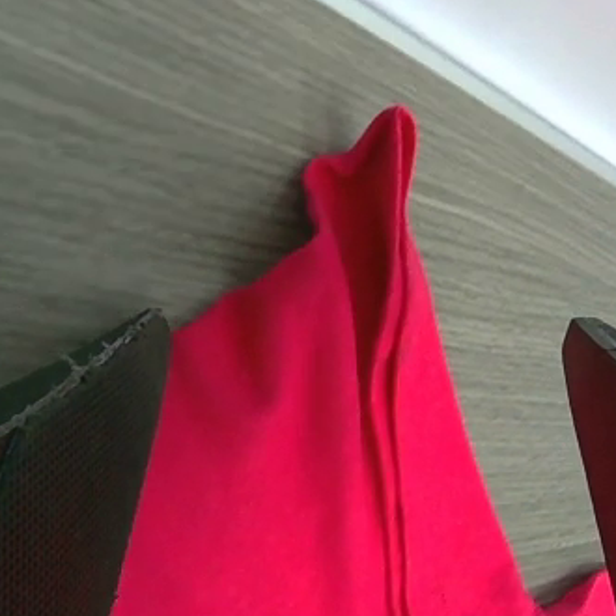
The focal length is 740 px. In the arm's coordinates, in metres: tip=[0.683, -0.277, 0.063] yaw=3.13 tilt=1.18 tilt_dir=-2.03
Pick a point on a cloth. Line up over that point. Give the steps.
Cloth: at (318, 540)
Where the gripper would land: (293, 326)
Error right in the picture ≈ 0.014 m
Error up in the picture ≈ -0.052 m
Picture right, in the arm's axes = (cos(yaw), sin(yaw)) = (cos(3.13), sin(3.13)) = (-1.000, 0.012)
Picture up, in the arm's axes = (-sin(yaw), cos(yaw)) = (-0.012, -1.000)
Move = error right × picture right + error up × picture up = 0.014 × (-1.000, 0.012) + (-0.052) × (-0.012, -1.000) = (-0.013, 0.052) m
New position = tip + move = (0.683, -0.277) + (-0.013, 0.052) = (0.670, -0.225) m
Length of the move = √((-0.013)² + 0.052²) = 0.054 m
Lined up to begin with (within 0.02 m)? 0.054 ≥ 0.02, so no
